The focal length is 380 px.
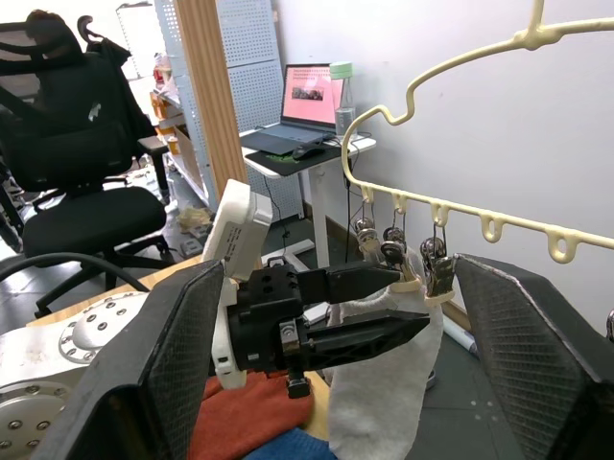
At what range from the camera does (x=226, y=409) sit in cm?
39.6

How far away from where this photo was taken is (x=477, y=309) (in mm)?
96

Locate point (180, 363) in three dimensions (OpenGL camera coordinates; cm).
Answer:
(-2.5, -2.6, -7.2)

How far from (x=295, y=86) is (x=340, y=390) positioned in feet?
4.369

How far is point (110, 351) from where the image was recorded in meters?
0.064

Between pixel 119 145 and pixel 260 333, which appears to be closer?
pixel 260 333

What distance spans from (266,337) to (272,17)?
1.706m

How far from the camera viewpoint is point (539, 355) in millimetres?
69

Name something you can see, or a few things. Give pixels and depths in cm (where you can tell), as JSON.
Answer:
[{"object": "laptop", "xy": [308, 96], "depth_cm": 141.9}, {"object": "light grey sock", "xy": [384, 382], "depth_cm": 32.9}, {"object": "black office chair", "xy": [77, 125]}]

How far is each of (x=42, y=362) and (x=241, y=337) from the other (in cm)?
10.3

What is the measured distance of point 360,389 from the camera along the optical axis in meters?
0.336

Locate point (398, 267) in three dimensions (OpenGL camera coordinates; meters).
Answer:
(0.064, -0.029, -0.266)

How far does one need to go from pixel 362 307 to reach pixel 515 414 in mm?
214

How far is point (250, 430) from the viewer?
0.376 metres

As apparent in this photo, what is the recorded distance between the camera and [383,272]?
260 millimetres

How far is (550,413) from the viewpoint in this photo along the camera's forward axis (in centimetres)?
6.6

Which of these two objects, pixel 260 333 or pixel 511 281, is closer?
pixel 511 281

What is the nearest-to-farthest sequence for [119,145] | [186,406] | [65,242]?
[186,406], [65,242], [119,145]
